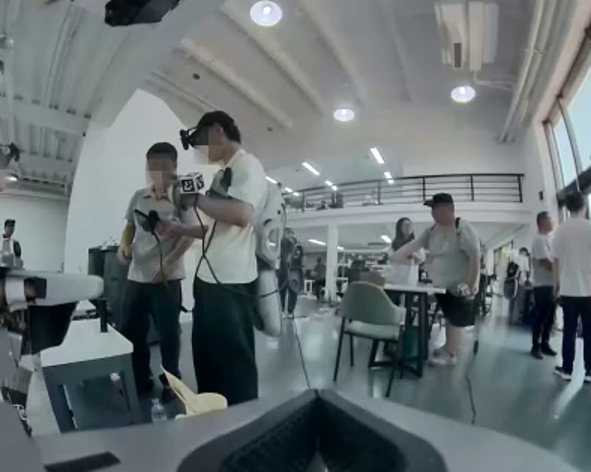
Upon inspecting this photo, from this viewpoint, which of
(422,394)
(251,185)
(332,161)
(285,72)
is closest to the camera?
(251,185)

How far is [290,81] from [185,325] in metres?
6.80

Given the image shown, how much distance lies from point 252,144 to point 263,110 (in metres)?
1.50

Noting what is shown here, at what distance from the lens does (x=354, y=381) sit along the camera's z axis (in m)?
1.47

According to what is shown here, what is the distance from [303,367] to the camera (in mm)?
1743

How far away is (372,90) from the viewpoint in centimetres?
602.1

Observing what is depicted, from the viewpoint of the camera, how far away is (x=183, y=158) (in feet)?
11.77

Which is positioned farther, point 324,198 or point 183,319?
point 324,198

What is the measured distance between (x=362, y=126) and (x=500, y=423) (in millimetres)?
7551

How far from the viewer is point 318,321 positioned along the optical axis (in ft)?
12.12

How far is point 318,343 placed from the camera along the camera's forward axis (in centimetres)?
242.1

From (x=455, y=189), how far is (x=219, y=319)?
257.97 inches

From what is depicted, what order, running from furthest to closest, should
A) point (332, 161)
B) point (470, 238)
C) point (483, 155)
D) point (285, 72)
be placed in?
point (332, 161), point (285, 72), point (483, 155), point (470, 238)

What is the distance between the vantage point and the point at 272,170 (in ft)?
27.40

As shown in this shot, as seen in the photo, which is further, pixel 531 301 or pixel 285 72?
pixel 285 72

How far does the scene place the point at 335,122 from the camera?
280.46 inches

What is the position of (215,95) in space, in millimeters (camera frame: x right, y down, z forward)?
(-2400, -4204, 6316)

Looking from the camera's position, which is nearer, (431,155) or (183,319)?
(183,319)

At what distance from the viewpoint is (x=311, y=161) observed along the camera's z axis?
7586mm

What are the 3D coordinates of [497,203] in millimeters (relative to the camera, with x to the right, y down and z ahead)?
(4994, -1063, 4483)

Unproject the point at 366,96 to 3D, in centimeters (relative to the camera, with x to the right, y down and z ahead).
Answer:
(200.2, -426.4, 627.1)

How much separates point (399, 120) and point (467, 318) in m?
6.32

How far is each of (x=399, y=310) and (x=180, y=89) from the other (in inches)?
300.11
